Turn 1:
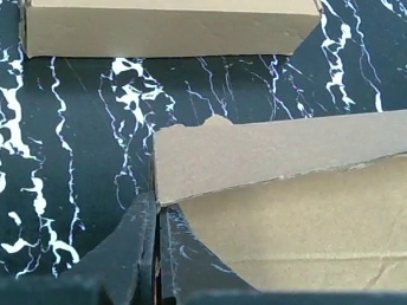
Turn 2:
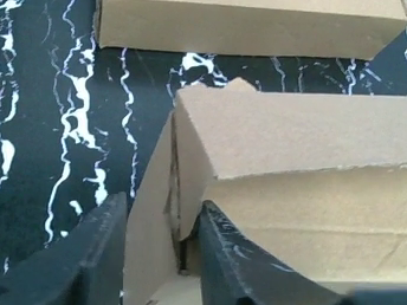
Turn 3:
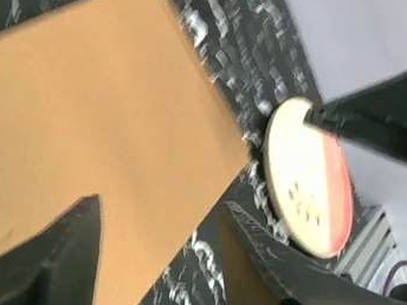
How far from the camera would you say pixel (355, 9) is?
73.5 centimeters
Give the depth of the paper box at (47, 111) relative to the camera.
27.0 centimeters
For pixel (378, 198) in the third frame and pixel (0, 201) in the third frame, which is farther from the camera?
Pixel (378, 198) in the third frame
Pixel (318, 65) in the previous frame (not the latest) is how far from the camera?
43.4 centimeters
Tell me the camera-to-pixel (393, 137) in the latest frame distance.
33.0 centimeters
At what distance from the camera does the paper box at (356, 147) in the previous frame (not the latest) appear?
15.5 centimeters
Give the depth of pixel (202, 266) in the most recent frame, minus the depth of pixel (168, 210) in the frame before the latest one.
27.0 centimeters
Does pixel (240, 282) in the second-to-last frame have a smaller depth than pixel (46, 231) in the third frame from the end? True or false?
True
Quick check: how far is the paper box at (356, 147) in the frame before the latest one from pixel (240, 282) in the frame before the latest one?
8.8 centimeters
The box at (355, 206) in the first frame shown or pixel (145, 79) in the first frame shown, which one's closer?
The box at (355, 206) in the first frame shown
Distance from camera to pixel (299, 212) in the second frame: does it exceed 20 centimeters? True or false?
False
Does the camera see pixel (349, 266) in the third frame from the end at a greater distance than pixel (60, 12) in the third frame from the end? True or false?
False
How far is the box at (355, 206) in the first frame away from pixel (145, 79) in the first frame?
24.9 centimeters
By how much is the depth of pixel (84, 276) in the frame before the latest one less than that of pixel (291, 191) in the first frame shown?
11.5 centimeters
